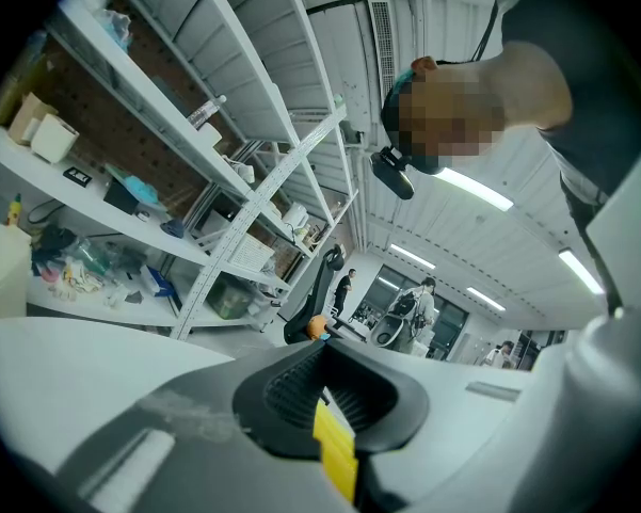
Q1. what depth is the point at (x=224, y=193) at
Answer in inches. Digits only.
A1. 44.1

Q2. Tell me which of the point at (x=372, y=224) and the point at (x=254, y=304) is more distant from the lens.
A2. point at (x=372, y=224)

Q3. how far the point at (x=334, y=260) from the point at (x=375, y=226)
Answer in inches. Digits only.
A3. 114.1

